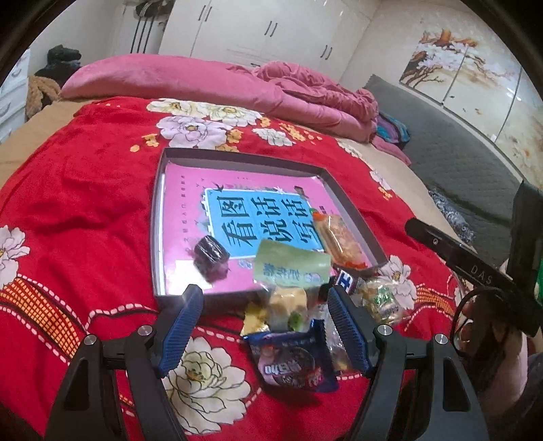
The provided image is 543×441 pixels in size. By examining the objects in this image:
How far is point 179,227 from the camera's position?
221 millimetres

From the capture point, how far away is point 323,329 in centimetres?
12.2

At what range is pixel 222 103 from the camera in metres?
0.531

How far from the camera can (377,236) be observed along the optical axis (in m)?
0.367

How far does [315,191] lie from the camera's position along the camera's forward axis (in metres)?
0.372

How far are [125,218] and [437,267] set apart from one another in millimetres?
588

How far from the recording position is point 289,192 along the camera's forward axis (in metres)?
0.344

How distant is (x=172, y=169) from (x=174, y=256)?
14.2cm

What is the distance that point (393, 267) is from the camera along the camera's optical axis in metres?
0.300

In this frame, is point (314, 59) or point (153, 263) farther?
point (314, 59)

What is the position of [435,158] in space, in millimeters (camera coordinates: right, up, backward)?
(1237, 550, -1100)

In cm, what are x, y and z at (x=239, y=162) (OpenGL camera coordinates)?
(-4.7, 11.6, -32.9)

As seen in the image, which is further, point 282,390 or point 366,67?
point 366,67

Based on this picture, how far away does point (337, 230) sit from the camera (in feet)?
0.923

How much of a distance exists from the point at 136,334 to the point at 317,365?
11.9 cm

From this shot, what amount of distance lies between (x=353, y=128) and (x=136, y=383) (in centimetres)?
108.7

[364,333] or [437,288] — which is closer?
[364,333]

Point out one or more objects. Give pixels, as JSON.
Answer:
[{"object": "plush red blanket", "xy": [85, 210]}, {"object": "tray", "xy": [157, 217]}]
